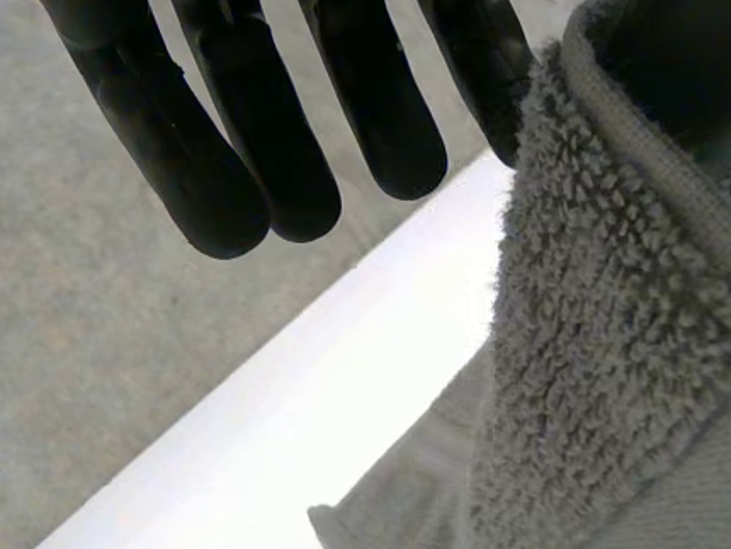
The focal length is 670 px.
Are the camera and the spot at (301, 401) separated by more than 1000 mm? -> No.
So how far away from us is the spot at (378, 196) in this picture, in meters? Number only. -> 0.792
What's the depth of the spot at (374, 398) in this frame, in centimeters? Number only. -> 50.5
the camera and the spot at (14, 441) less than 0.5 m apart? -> No.
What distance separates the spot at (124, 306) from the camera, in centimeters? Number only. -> 69.2
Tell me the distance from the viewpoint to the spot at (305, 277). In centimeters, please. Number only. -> 76.5
